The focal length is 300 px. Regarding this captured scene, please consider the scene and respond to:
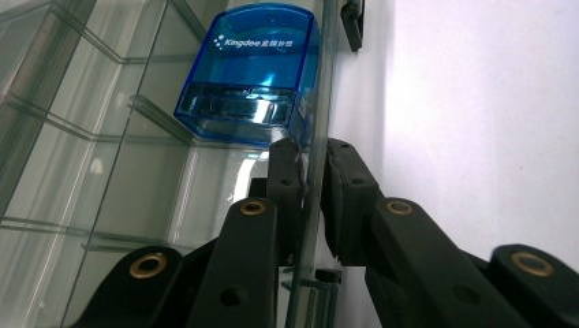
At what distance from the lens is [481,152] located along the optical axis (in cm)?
10.8

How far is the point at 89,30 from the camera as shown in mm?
154

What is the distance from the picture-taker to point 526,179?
0.101 metres

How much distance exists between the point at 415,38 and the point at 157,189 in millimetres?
127

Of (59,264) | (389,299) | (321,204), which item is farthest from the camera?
(59,264)

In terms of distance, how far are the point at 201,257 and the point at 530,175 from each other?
110 millimetres

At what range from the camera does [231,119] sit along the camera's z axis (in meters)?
0.113

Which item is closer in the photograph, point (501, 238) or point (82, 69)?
point (501, 238)

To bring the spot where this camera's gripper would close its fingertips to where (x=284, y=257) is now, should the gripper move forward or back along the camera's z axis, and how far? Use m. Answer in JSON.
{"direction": "back", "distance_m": 0.035}

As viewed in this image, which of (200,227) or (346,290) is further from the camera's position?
(200,227)

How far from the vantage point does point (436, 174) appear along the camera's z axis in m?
0.109

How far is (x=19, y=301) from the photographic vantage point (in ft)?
0.448

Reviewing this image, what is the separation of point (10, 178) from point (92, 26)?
3.63 inches

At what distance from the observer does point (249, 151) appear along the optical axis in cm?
13.2

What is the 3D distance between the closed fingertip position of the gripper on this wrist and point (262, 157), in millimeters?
27

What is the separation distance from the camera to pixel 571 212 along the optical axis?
0.095 meters

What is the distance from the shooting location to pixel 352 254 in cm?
7.9

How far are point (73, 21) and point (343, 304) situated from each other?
0.579 feet

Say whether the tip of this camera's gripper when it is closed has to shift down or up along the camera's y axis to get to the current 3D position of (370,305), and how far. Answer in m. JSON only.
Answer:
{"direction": "down", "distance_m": 0.047}

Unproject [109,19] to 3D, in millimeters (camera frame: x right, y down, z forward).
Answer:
(-108, -87, 177)

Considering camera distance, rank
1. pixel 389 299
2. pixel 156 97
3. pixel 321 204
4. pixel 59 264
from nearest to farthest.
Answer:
pixel 389 299 → pixel 321 204 → pixel 156 97 → pixel 59 264

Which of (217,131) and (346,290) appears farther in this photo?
(217,131)

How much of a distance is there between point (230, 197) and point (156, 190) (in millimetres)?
30

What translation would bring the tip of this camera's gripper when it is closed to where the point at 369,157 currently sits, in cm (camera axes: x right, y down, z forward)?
(2.2, -0.4, 0.6)

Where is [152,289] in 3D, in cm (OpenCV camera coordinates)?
(-2.5, 2.2, 5.3)

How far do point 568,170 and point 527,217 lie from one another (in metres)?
0.022

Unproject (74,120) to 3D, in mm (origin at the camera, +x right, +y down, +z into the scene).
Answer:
(-112, -22, 153)
